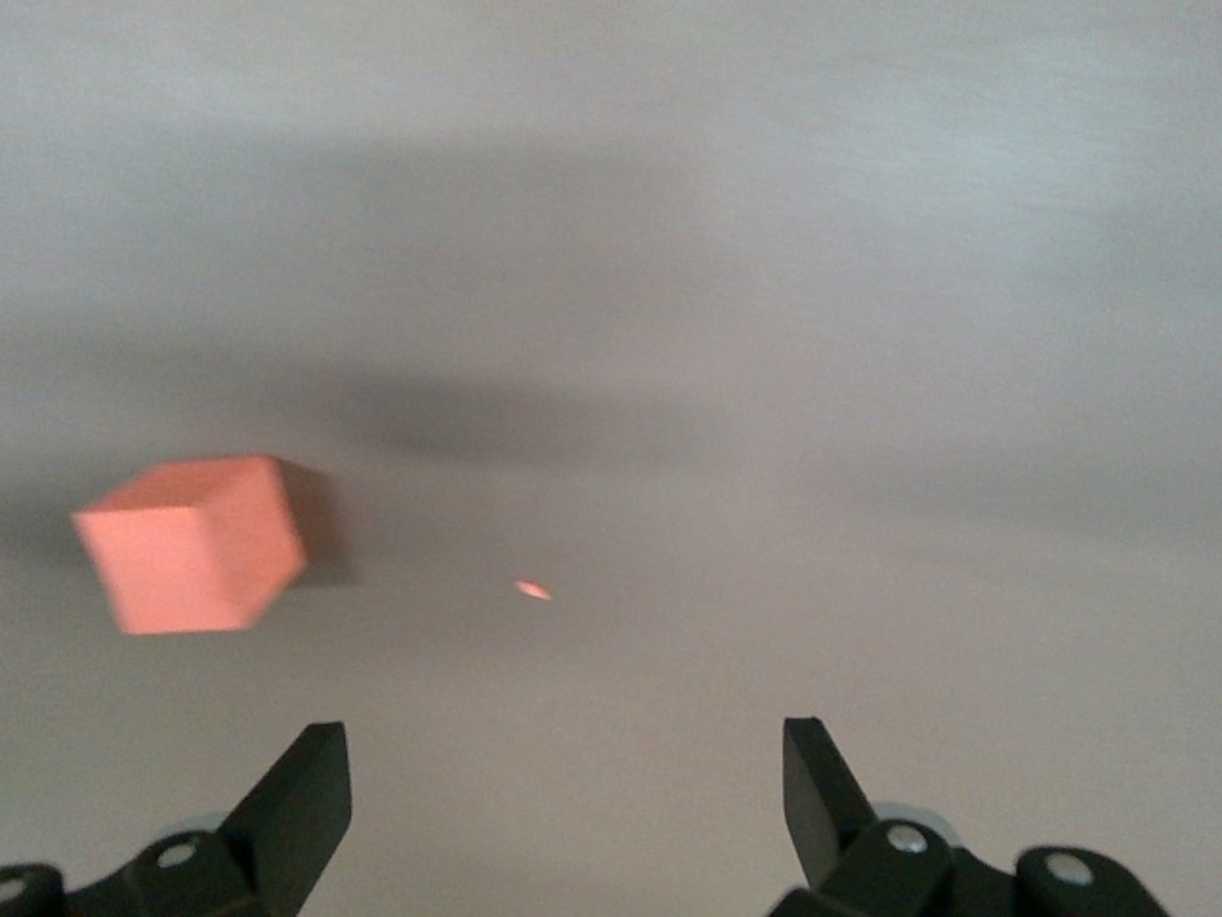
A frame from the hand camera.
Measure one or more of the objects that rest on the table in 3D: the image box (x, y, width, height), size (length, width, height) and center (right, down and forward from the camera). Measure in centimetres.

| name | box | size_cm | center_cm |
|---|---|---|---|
| orange cube | [73, 457, 233, 177] | [6.7, 5.8, 6.7] | [-19.6, 3.7, 35.5] |

